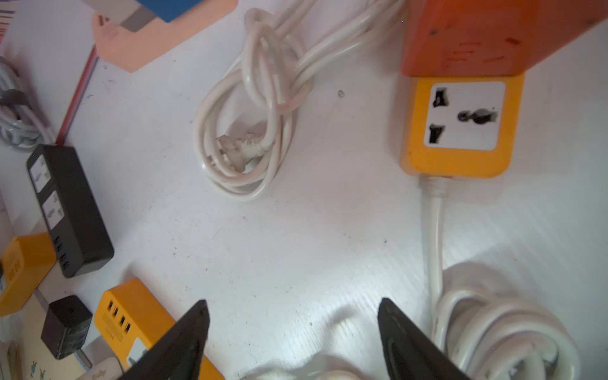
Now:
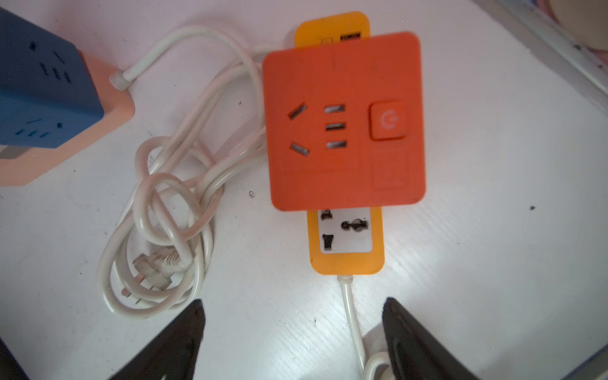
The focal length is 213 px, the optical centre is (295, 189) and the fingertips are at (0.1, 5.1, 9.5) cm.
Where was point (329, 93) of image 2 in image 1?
out of view
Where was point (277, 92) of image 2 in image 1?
out of view
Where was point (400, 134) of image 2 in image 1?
out of view
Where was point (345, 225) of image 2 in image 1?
[463, 118]
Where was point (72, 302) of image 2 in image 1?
[153, 181]
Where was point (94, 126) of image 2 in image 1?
[200, 11]
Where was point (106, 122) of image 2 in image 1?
[210, 9]
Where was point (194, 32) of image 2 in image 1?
out of view
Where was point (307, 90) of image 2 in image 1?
out of view
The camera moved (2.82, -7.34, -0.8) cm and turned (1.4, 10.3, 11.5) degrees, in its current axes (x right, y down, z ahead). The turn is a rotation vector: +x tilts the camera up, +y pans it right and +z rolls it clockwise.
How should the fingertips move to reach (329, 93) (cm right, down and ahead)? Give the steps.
Match in image 1: out of view, so can't triangulate
Depth by eye ≈ 8.4 cm
Right of the camera ≈ 1.4 cm
Down from the camera ≈ -3.6 cm
Offset = (right, down, depth) - fingertips = (1.4, -3.6, 8.4) - (0.1, 5.1, 9.5) = (1.3, -8.7, -1.1) cm
Is that point where the fingertips would close? no
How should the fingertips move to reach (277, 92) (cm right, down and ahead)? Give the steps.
Match in image 1: out of view, so can't triangulate
Depth by eye ≈ 8.7 cm
Right of the camera ≈ -0.7 cm
Down from the camera ≈ -3.7 cm
Offset = (right, down, depth) - fingertips = (-0.7, -3.7, 8.7) - (0.1, 5.1, 9.5) = (-0.8, -8.8, -0.8) cm
Is that point where the fingertips would close? no
